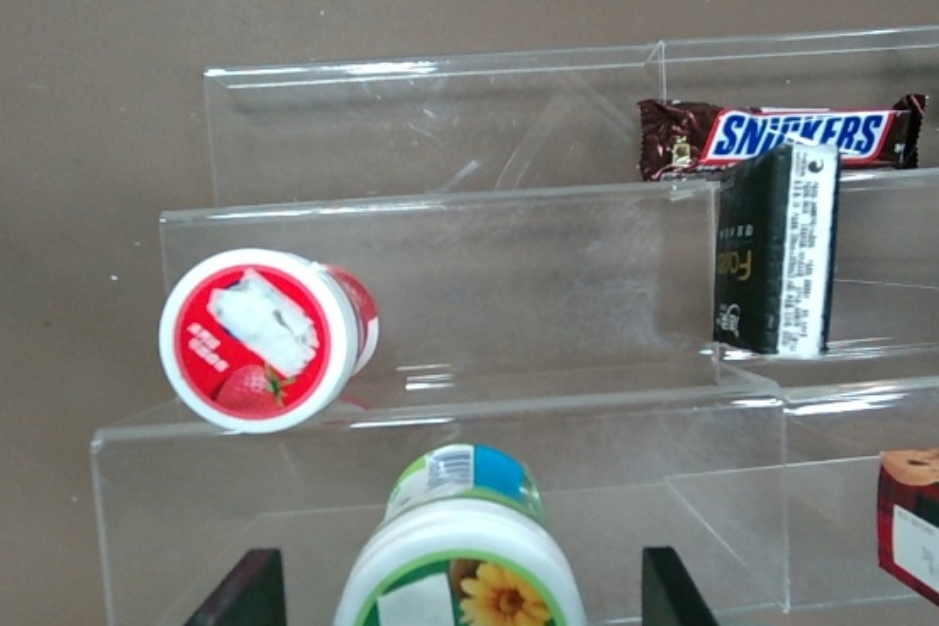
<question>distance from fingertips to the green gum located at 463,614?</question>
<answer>Close to 0.9 inches.</answer>
